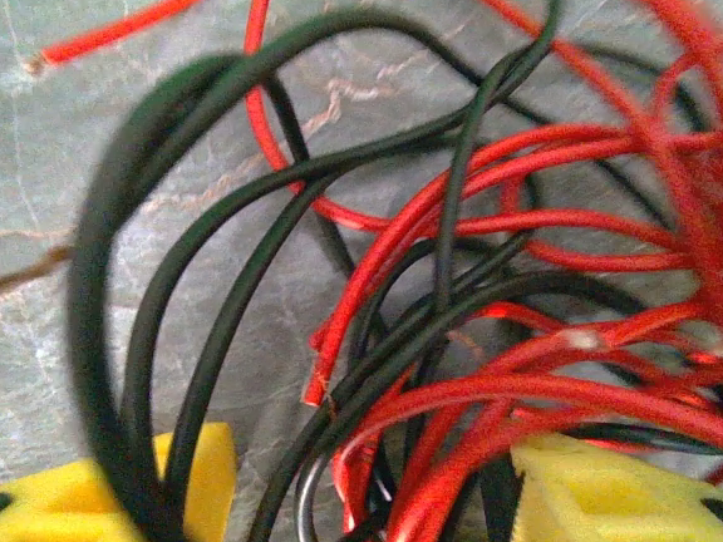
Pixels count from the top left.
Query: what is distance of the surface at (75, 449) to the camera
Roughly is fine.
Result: Its depth is about 4 inches.
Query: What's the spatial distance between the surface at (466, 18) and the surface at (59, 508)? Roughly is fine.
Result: Close to 5 inches.
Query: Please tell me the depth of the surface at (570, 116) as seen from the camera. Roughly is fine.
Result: I'd estimate 5 inches.
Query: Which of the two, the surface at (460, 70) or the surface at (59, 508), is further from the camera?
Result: The more distant is the surface at (460, 70).
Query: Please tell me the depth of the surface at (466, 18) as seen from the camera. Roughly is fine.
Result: Around 5 inches.
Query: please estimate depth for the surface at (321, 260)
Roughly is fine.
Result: 4 inches from the camera.
